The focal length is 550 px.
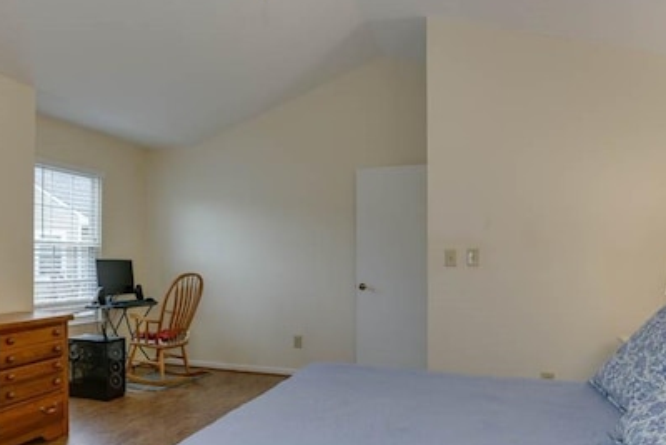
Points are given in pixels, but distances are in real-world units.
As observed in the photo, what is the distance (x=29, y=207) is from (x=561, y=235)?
11.4ft

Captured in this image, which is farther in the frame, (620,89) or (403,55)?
(403,55)

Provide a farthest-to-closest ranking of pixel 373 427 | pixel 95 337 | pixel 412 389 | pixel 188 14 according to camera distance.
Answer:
pixel 95 337
pixel 188 14
pixel 412 389
pixel 373 427

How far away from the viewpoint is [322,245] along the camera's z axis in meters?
5.05

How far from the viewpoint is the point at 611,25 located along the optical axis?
332cm

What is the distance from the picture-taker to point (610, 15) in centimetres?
323

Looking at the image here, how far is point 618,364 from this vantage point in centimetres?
205

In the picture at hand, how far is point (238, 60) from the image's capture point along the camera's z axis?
4122mm

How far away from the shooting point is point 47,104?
13.4 feet

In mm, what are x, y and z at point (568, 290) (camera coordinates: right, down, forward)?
(1428, 425, 3504)

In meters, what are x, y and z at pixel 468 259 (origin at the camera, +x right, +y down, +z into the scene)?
(0.86, 0.24, 3.61)

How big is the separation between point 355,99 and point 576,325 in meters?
2.68

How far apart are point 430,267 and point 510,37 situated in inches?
60.4

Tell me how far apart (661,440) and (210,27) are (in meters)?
3.27

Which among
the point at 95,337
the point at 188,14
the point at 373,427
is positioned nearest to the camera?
the point at 373,427

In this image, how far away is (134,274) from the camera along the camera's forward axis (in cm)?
536

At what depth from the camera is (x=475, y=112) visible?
368cm

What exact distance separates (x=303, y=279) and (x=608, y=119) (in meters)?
2.72

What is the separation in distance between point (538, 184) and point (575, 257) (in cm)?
50

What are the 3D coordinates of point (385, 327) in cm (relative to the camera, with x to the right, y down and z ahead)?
(44, 91, 478)

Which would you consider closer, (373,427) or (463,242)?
(373,427)

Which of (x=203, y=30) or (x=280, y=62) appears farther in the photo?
(x=280, y=62)

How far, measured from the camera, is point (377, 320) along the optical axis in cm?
481
